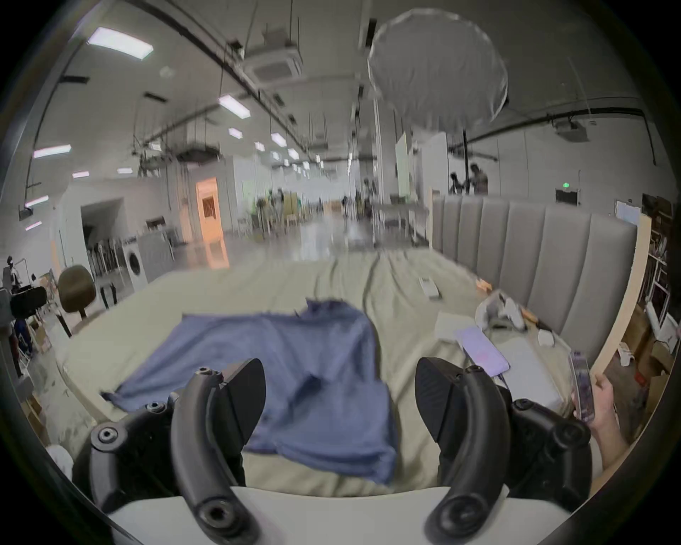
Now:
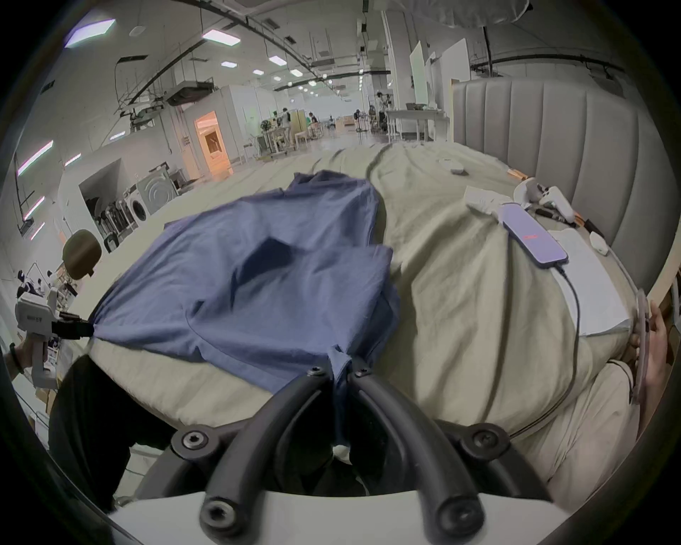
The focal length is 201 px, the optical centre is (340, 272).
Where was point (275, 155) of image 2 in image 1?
[267, 236]
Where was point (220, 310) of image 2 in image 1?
[284, 424]
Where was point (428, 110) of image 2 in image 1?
[410, 202]
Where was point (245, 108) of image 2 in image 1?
[244, 181]
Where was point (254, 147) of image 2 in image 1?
[247, 223]
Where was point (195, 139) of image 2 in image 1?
[194, 201]
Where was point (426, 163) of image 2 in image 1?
[409, 286]
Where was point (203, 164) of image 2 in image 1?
[197, 229]
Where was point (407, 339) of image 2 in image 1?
[397, 435]
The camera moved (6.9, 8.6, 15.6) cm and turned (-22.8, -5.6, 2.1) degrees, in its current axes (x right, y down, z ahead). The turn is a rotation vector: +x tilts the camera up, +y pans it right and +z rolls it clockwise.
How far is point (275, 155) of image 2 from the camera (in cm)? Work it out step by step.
Match in image 1: (267, 236)
Lens distortion: too large to triangulate
Depth by eye ≈ 477.3 cm
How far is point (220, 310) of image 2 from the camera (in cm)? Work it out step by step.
Match in image 1: (284, 424)
Lens distortion: too large to triangulate
Depth by eye ≈ 19.1 cm
